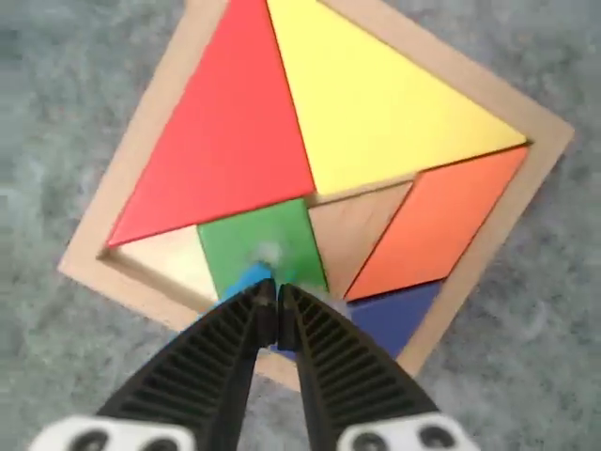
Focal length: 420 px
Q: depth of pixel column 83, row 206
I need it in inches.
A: about 5.6 inches
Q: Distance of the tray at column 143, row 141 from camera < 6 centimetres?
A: no
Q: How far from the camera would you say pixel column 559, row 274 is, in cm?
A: about 15.0 centimetres
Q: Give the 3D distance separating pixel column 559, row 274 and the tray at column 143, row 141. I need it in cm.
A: about 14.7 centimetres
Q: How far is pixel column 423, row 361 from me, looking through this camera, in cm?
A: about 14.9 centimetres
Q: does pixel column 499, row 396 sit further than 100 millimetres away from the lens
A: yes
